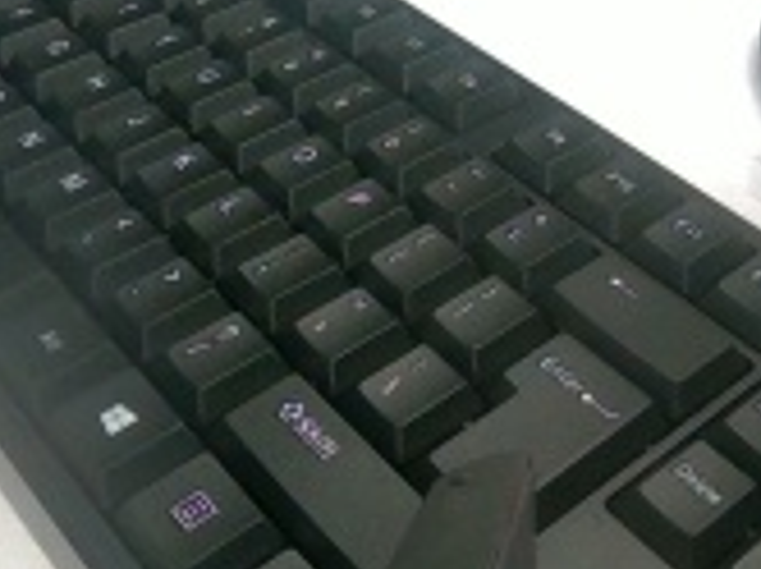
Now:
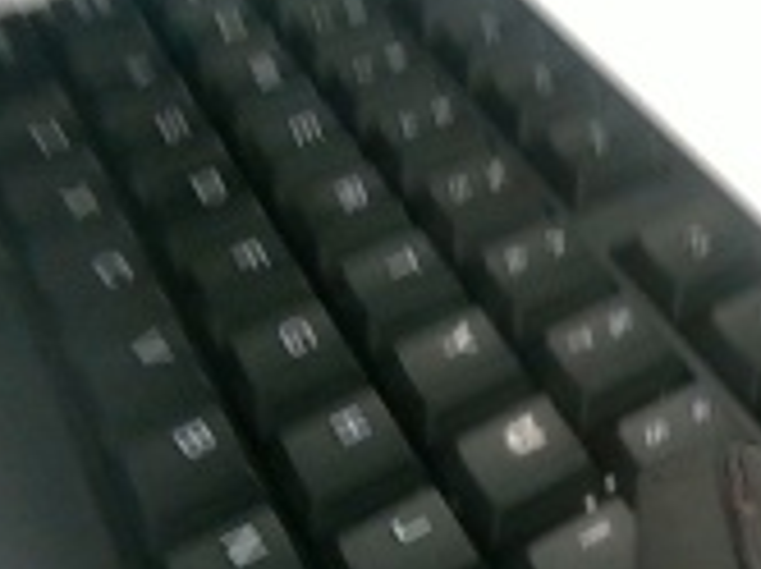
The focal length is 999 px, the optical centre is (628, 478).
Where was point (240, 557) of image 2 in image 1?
[32, 145]
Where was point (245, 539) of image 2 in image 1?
[34, 137]
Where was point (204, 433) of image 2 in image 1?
[1, 97]
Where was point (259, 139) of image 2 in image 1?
out of view
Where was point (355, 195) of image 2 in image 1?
out of view
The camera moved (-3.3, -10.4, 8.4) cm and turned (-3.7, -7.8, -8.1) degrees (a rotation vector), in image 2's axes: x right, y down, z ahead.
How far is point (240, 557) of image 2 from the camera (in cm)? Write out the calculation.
Same point in image 1: (32, 145)
Lens distortion: small
Without the rotation = (32, 145) rotated by (3.7, 7.8, 8.1) degrees = (244, 27)
Disparity in y = 27 − 557 = -530 px
Pixels from centre = 27 − 478 = -451 px
Depth = (focal length × move down − pixels from centre × move ahead) / disparity = (999 × (-10.4) − (-451) × 8.4) / (-530) = (-10389.6 − (-3788.4)) / (-530) = -6601.2 / (-530) = 12.5 cm
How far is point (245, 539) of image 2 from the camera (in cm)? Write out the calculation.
Same point in image 1: (34, 137)
Lens distortion: small
Without the rotation = (34, 137) rotated by (3.7, 7.8, 8.1) degrees = (247, 20)
Disparity in y = 20 − 539 = -519 px
Pixels from centre = 20 − 478 = -458 px
Depth = (focal length × move down − pixels from centre × move ahead) / disparity = (999 × (-10.4) − (-458) × 8.4) / (-519) = (-10389.6 − (-3847.2)) / (-519) = -6542.4 / (-519) = 12.6 cm
